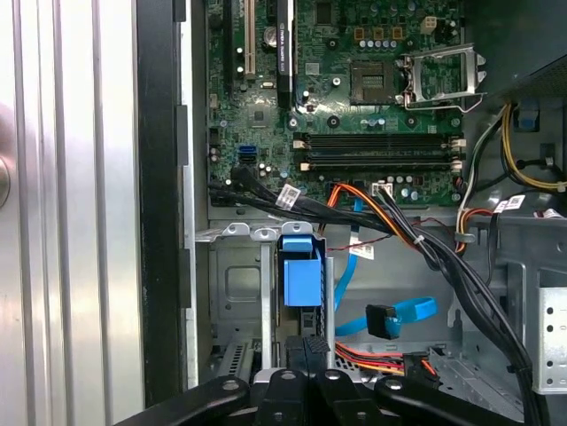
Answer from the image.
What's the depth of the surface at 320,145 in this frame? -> 12.9 inches
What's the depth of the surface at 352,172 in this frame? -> 13.0 inches
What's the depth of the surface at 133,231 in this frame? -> 14.1 inches
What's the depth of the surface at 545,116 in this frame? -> 13.7 inches
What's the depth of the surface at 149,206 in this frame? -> 7.1 inches
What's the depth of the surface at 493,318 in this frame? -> 9.6 inches
